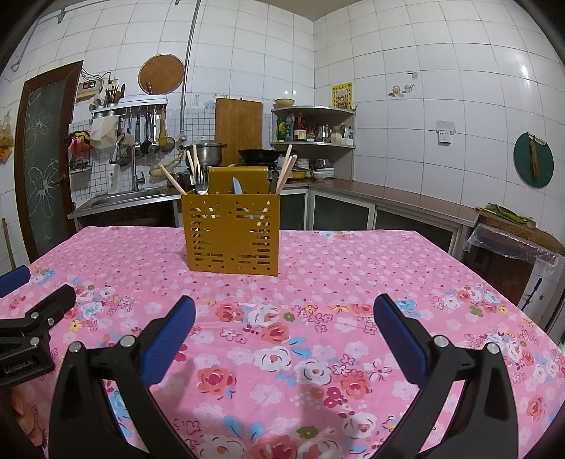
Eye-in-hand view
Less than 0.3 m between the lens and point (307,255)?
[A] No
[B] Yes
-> [A] No
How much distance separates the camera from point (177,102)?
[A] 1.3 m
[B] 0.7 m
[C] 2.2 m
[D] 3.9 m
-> [A] 1.3 m
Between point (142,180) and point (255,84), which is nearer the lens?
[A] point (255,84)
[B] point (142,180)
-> [B] point (142,180)
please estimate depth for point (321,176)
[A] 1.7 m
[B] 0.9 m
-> [A] 1.7 m
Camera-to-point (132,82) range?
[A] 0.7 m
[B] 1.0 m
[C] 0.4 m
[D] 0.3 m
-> [B] 1.0 m
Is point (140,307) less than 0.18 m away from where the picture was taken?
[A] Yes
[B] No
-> [B] No
